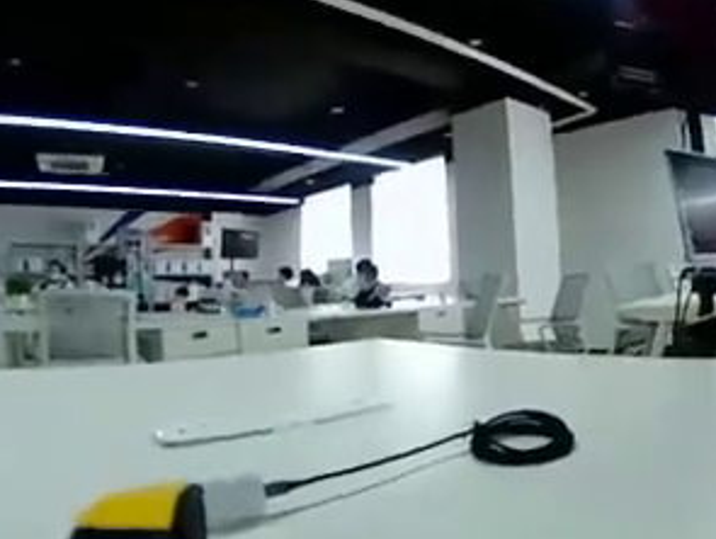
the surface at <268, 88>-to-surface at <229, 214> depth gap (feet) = 7.3
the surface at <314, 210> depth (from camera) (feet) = 21.3
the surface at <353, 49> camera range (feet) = 12.4
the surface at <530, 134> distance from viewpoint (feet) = 14.9
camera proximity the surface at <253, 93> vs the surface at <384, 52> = surface at <384, 52>
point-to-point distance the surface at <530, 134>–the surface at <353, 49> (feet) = 6.3
